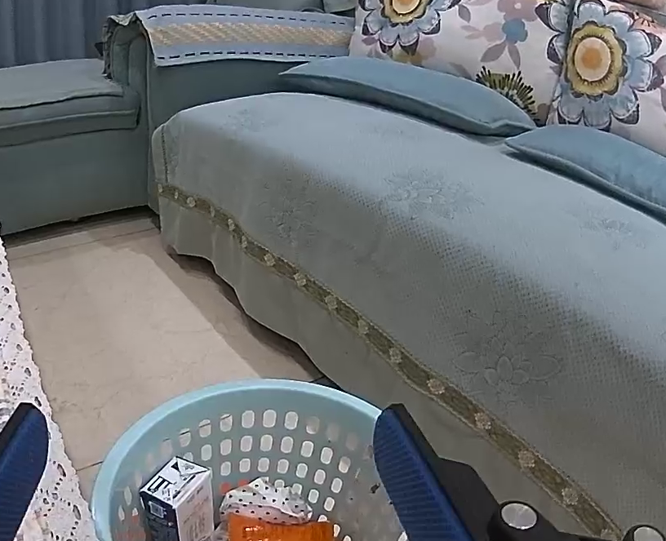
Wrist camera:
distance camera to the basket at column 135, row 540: 34 cm.
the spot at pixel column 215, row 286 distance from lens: 117 cm.
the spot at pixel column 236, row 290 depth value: 105 cm.
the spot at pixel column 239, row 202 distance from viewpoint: 95 cm.
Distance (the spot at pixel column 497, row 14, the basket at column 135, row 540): 121 cm.
